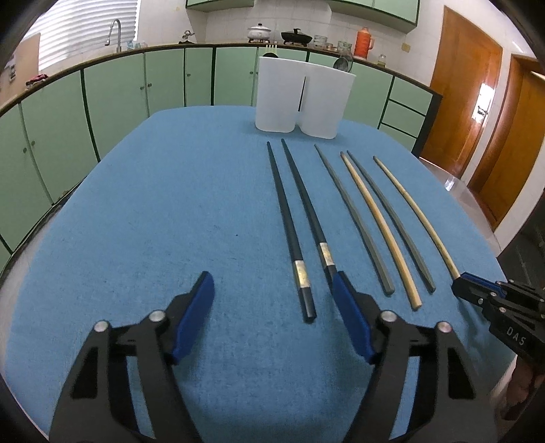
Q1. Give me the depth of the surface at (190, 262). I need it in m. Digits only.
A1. 0.133

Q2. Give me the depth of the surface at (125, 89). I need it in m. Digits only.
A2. 0.888

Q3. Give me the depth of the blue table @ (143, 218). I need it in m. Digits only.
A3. 0.155

